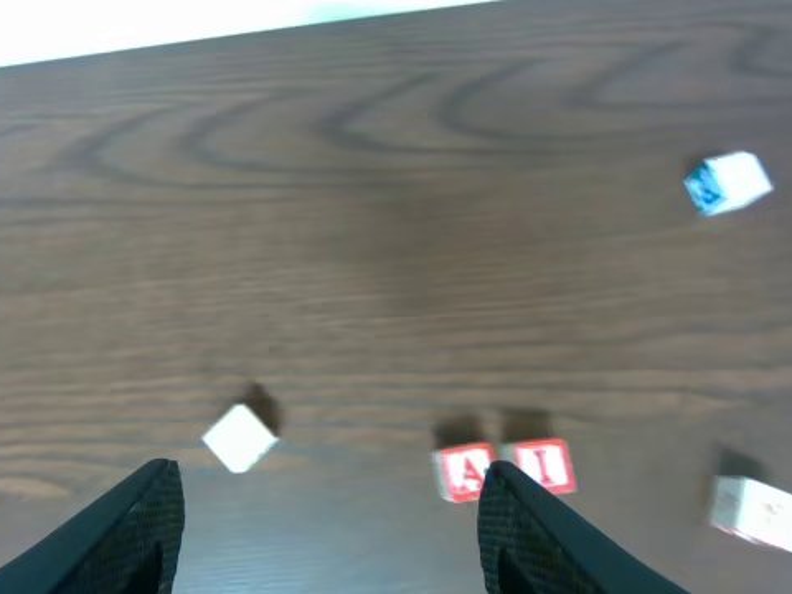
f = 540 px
If sunlight bounced off a mirror at the plain pale cube @ (240, 438) and landed on the block @ (726, 182), which way in the frame would the reflected light travel, left or right?
right

If the wrist camera rolled 180 degrees about its lens axis, on which side of the plain pale cube @ (240, 438) would the block @ (726, 182) appear, left or right?
left

If a waterline drawn on the image rose steadily from its bottom edge, which of the plain pale cube @ (240, 438) or the block @ (726, 182) would it reach first?
the plain pale cube

